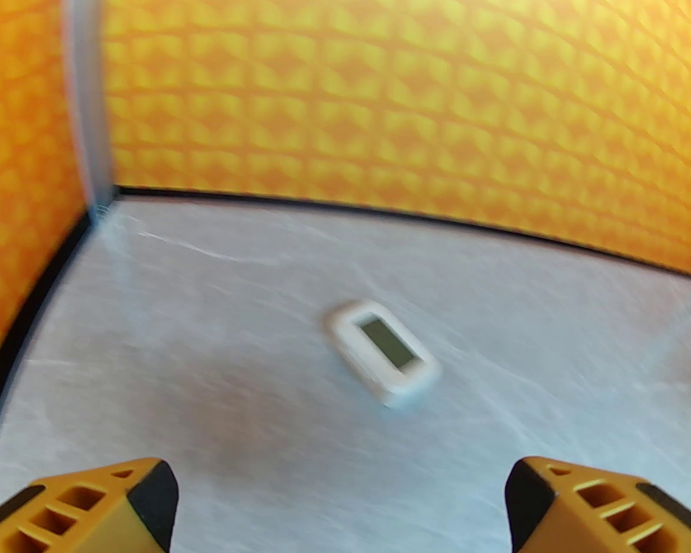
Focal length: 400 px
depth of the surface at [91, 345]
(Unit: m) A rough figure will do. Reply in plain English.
The surface at [91, 345] is at a depth of 0.29 meters.
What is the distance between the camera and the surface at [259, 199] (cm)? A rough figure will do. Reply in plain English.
The camera is separated from the surface at [259, 199] by 49 centimeters.
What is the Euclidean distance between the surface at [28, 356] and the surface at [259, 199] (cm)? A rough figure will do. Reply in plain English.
Between the surface at [28, 356] and the surface at [259, 199], the distance is 34 centimeters.
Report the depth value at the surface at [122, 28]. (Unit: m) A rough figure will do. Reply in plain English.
Along the camera's viewing axis, the surface at [122, 28] is 0.33 meters out.
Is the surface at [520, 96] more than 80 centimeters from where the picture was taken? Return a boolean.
false
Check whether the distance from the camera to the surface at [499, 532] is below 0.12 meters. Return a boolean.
false
